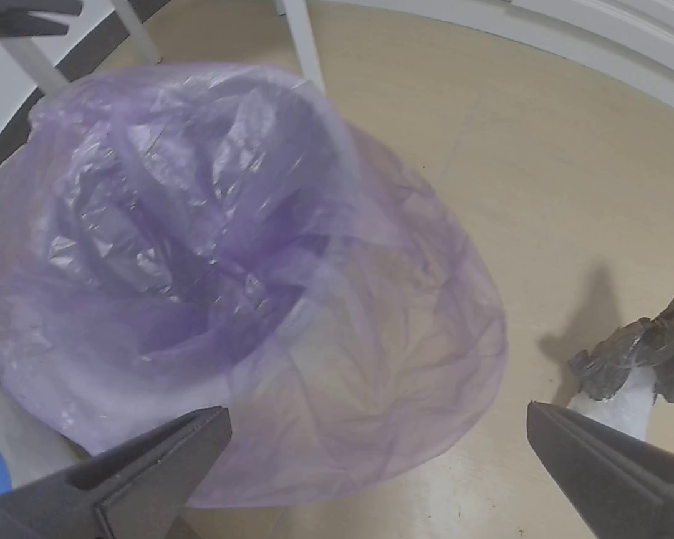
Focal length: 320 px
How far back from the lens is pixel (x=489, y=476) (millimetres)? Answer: Approximately 290 mm.
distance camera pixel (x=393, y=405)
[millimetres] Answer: Approximately 332 mm.
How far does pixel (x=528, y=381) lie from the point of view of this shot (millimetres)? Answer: Approximately 314 mm.
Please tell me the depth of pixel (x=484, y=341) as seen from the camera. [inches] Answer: Approximately 13.3 in.
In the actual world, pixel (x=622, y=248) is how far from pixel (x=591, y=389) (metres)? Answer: Approximately 0.221 m.
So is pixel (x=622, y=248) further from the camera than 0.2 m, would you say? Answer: Yep.
